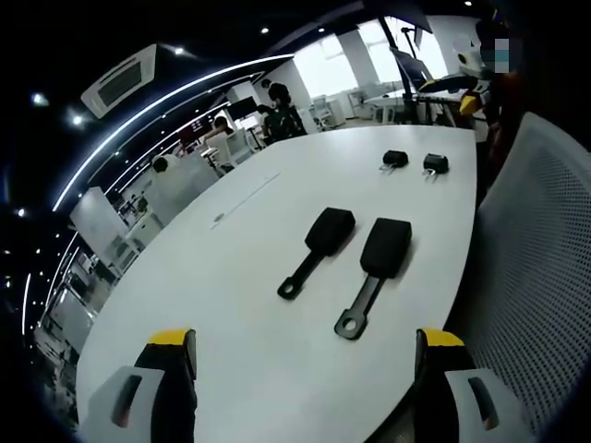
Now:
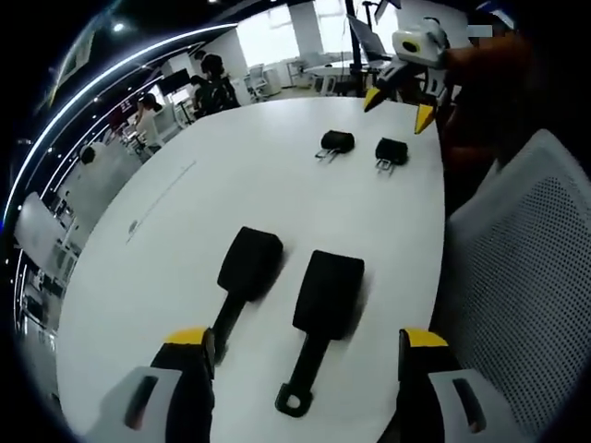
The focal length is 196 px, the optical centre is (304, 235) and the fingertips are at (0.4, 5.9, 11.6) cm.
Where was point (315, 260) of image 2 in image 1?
[377, 223]
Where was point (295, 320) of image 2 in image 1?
[362, 259]
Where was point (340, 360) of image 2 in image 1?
[392, 295]
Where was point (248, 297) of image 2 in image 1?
[327, 253]
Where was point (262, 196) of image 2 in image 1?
[339, 195]
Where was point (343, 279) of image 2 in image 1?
[396, 233]
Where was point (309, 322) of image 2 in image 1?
[372, 262]
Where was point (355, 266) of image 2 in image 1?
[405, 227]
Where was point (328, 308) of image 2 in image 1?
[385, 250]
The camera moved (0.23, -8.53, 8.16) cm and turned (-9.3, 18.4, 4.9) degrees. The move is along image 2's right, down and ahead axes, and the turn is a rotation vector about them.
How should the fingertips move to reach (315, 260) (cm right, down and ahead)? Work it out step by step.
Match in image 1: (377, 223)
Lens distortion: small
Corrected for the turn = (377, 223) rotated by (9.3, -18.4, -4.9) degrees = (309, 189)
Disparity in y = 189 - 260 = -71 px
Pixels from centre = 189 - 235 = -46 px
Depth = (focal length * move down - pixels from centre * move ahead) / disparity = (196 * (-8.53) - (-46) * 8.16) / (-71) = (-1671.88 - (-375.36)) / (-71) = -1296.52 / (-71) = 18.3 cm
Right of the camera = (x - centre x) * depth / focal length = (315 - 304) * 18.3 / 196 = 1.0 cm
Down from the camera = (y - centre y) * depth / focal length = (260 - 235) * 18.3 / 196 = 2.3 cm
From the fingertips = (right, down, depth) - fingertips = (1.0, 2.3, 18.3) - (0.4, 5.9, 11.6) = (0.6, -3.6, 6.7) cm
Would closing now pinch that exact spot? no
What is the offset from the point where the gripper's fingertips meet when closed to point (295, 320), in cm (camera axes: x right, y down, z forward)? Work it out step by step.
Match in image 1: (362, 259)
Lens distortion: small
Corrected for the turn = (362, 259) rotated by (9.3, -18.4, -4.9) degrees = (298, 224)
Disparity in y = 224 - 320 = -96 px
Pixels from centre = 224 - 235 = -11 px
Depth = (focal length * move down - pixels from centre * move ahead) / disparity = (196 * (-8.53) - (-11) * 8.16) / (-96) = (-1671.88 - (-89.76)) / (-96) = -1582.12 / (-96) = 16.5 cm
Right of the camera: about -0.8 cm
Down from the camera: about 7.7 cm
From the fingertips = (right, down, depth) - fingertips = (-0.8, 7.7, 16.5) - (0.4, 5.9, 11.6) = (-1.2, 1.8, 4.9) cm
Would closing now pinch that exact spot? no
